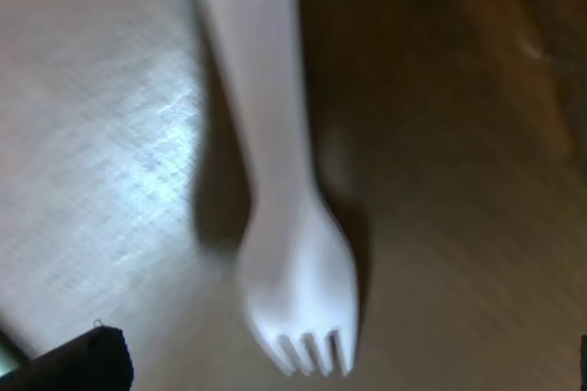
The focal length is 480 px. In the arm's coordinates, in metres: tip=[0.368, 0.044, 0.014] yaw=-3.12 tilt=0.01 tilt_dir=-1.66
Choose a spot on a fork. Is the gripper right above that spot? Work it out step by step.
Fork: pixel (294, 256)
Spot straight below the gripper: (343, 289)
Offset right in the image: about -0.012 m
Offset up in the image: about 0.008 m
Image right, in the arm's axes = (cos(yaw), sin(yaw)) = (cos(-3.12), sin(-3.12)) = (-1.000, -0.022)
Image up, in the arm's axes = (-sin(yaw), cos(yaw)) = (0.022, -1.000)
Move = offset right * image right + offset up * image up = -0.012 * (-1.000, -0.022) + 0.008 * (0.022, -1.000) = (0.012, -0.008) m
Goal = tip + move = (0.368, 0.044) + (0.012, -0.008) = (0.380, 0.036) m
Length of the move = sqrt(0.012^2 + (-0.008)^2) = 0.014 m
Lined up (within 0.02 m)? 0.014 < 0.02, so yes
